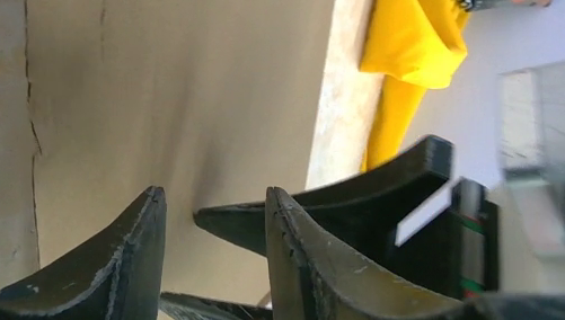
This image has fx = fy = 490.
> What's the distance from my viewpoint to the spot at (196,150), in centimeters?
approximately 23.3 cm
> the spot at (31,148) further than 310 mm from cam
no
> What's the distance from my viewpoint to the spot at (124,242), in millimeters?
approximately 95 mm
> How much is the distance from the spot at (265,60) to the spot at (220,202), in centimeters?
approximately 7.9 cm
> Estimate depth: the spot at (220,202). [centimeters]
approximately 25.8 cm
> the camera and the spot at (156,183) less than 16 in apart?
yes
